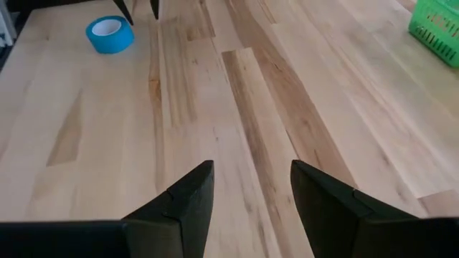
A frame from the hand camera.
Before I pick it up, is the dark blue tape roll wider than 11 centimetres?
Nope.
